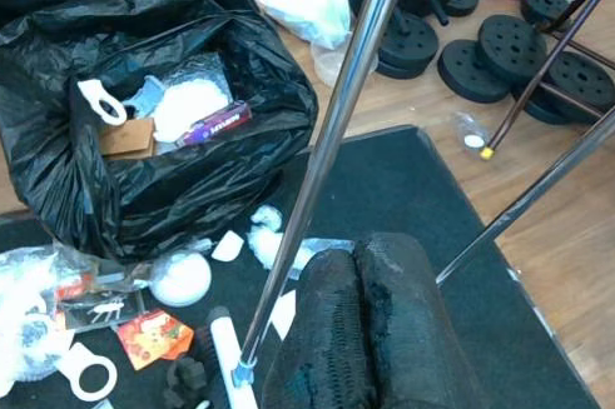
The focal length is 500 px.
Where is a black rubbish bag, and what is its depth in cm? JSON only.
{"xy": [125, 210], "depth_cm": 70.6}
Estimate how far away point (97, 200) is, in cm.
65.6
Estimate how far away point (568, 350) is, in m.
0.96
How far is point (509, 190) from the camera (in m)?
1.12
